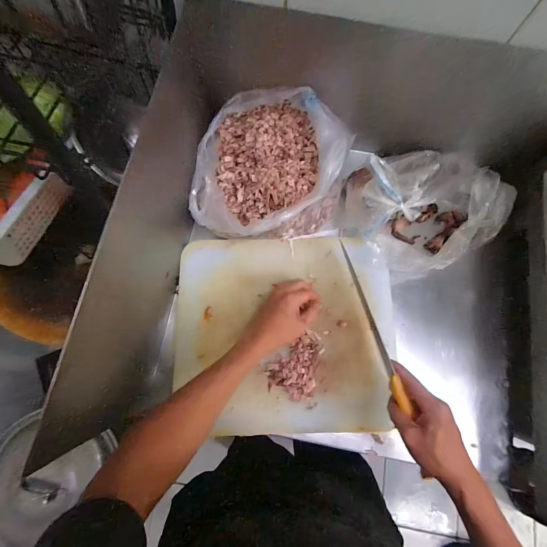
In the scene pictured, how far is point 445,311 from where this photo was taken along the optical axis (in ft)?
1.707

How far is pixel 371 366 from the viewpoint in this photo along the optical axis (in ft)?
1.604

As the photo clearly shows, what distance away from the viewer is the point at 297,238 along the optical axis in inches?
21.33

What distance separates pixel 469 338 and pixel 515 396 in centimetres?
11.2

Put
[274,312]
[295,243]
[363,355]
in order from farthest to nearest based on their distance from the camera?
[295,243] → [363,355] → [274,312]

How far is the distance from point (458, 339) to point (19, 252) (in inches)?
29.46

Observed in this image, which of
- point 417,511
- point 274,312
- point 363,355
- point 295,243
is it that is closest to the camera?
point 274,312

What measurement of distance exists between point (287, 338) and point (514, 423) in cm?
41.8

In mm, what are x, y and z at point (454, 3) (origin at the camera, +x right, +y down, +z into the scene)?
(338, -504, 523)

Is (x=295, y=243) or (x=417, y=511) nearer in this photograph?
(x=295, y=243)

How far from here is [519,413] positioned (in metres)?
0.473

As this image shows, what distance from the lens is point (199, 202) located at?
1.626 feet

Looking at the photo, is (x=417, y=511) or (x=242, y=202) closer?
(x=242, y=202)

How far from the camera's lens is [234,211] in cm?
52.5

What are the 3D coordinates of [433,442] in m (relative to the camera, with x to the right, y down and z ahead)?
(0.198, 0.209, 0.345)

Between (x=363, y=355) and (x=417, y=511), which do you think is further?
(x=417, y=511)

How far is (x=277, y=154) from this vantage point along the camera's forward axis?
1.634ft

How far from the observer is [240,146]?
50.6 cm

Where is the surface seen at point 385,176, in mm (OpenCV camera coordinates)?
(194, -167, 483)

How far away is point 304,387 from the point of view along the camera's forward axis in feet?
1.565

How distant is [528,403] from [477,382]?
0.230ft

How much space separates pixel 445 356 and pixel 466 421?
118 mm

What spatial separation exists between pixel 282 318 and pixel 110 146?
1.190 ft
